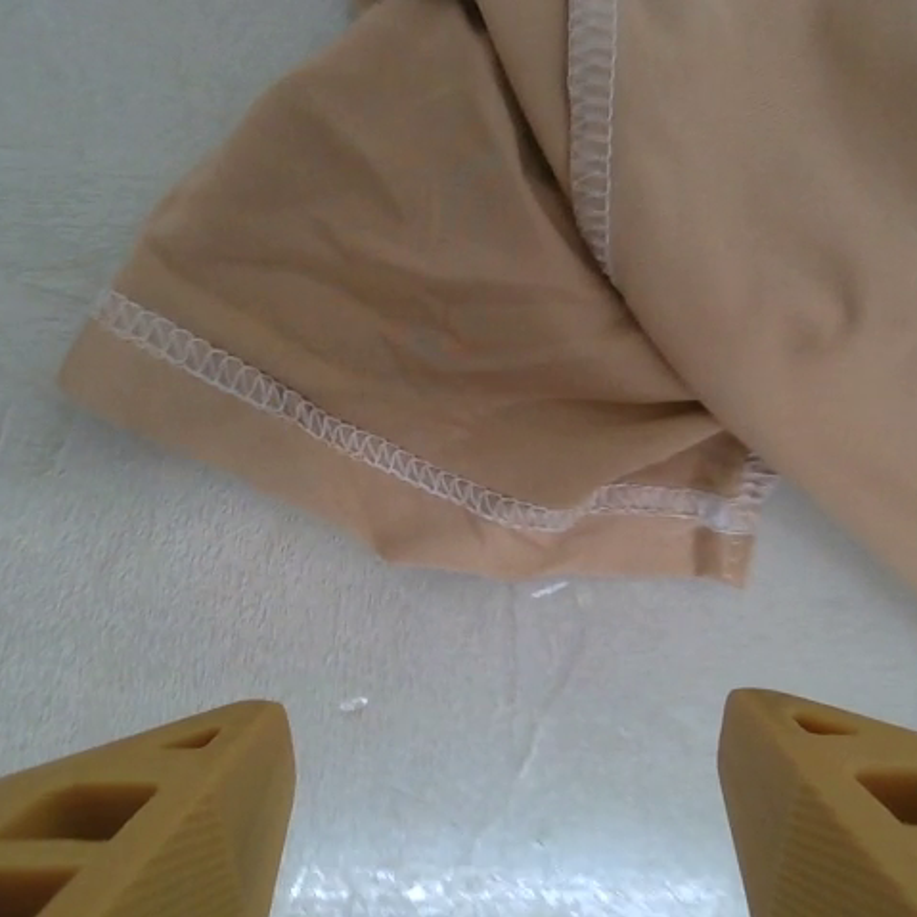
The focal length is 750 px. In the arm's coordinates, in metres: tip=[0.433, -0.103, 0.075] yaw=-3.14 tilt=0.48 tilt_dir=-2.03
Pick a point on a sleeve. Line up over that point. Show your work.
Sleeve: pixel (408, 366)
Where the gripper would land: (436, 621)
Error right in the picture ≈ -0.007 m
Error up in the picture ≈ 0.049 m
Picture right, in the arm's axes = (cos(yaw), sin(yaw)) = (cos(-3.14), sin(-3.14)) = (-1.000, -0.002)
Picture up, in the arm's axes = (-sin(yaw), cos(yaw)) = (0.002, -1.000)
Move = error right × picture right + error up × picture up = -0.007 × (-1.000, -0.002) + 0.049 × (0.002, -1.000) = (0.007, -0.049) m
Target = tip + move = (0.433, -0.103) + (0.007, -0.049) = (0.440, -0.152) m
Length of the move = √(0.007² + (-0.049)²) = 0.049 m
Lined up to begin with (within 0.02 m)? 0.049 ≥ 0.02, so no
